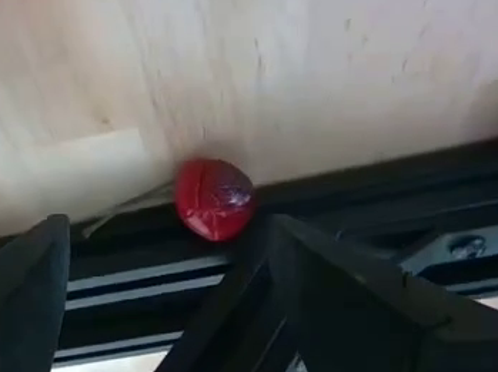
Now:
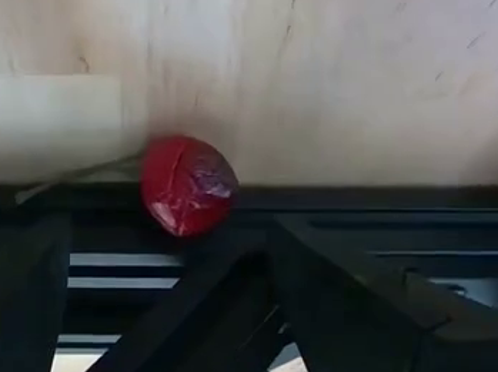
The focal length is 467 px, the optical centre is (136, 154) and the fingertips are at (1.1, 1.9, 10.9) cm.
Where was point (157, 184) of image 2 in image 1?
[187, 203]
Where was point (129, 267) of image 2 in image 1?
[184, 272]
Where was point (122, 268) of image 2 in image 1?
[177, 275]
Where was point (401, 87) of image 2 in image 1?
[375, 79]
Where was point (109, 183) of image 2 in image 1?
[152, 207]
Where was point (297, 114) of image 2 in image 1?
[291, 120]
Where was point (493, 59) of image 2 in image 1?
[448, 40]
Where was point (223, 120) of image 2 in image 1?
[230, 139]
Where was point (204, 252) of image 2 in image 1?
[243, 248]
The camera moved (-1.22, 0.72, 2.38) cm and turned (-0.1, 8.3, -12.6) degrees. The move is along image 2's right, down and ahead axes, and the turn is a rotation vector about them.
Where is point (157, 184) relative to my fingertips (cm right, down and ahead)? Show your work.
Match in image 1: (187, 203)
Lens distortion: small
Without the rotation = (187, 203) rotated by (0.1, -8.3, 12.6) degrees = (108, 205)
Shift in x = 108 - 157 = -49 px
Pixels from centre = 108 - 136 = -28 px
Depth = (focal length * move right - pixels from centre * move ahead) / shift = (467 * (-1.22) - (-28) * 2.38) / (-49) = (-569.74 - (-66.64)) / (-49) = -503.1 / (-49) = 10.3 cm
Right of the camera = (x - centre x) * depth / focal length = (157 - 136) * 10.3 / 467 = 0.5 cm
Down from the camera = (y - centre y) * depth / focal length = (184 - 154) * 10.3 / 467 = 0.7 cm
Offset = (right, down, depth) - fingertips = (0.5, 0.7, 10.3) - (1.1, 1.9, 10.9) = (-0.6, -1.2, -0.6) cm
Is that point where the fingertips would close? maybe
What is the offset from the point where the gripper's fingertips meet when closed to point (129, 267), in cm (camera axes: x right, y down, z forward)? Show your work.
Match in image 1: (184, 272)
Lens distortion: small
Without the rotation = (184, 272) rotated by (0.1, -8.3, 12.6) degrees = (90, 271)
Shift in x = 90 - 129 = -39 px
Pixels from centre = 90 - 136 = -46 px
Depth = (focal length * move right - pixels from centre * move ahead) / shift = (467 * (-1.22) - (-46) * 2.38) / (-39) = (-569.74 - (-109.48)) / (-39) = -460.26 / (-39) = 11.8 cm
Right of the camera = (x - centre x) * depth / focal length = (129 - 136) * 11.8 / 467 = -0.2 cm
Down from the camera = (y - centre y) * depth / focal length = (267 - 154) * 11.8 / 467 = 2.9 cm
Offset = (right, down, depth) - fingertips = (-0.2, 2.9, 11.8) - (1.1, 1.9, 10.9) = (-1.3, 1.0, 0.9) cm
Is that point where the fingertips would close? maybe
